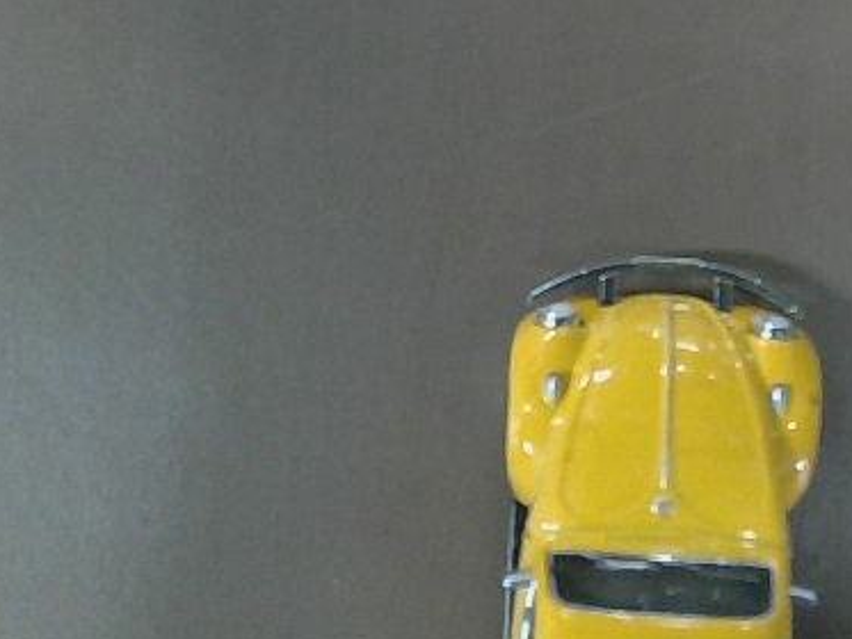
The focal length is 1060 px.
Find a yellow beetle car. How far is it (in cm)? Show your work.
Location: (665, 373)
Edge pixels: (505, 581), (791, 585)
Apparent size = sqrt((791 - 505)^2 + (585 - 581)^2) = 286 px
Real size: about 4.0 cm
Distance from the camera = focal length * real size / apparent size = 1060 * 4.0 / 286 = 14.8 cm
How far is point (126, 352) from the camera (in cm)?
18.4
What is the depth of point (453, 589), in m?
0.18
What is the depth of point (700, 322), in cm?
15.6
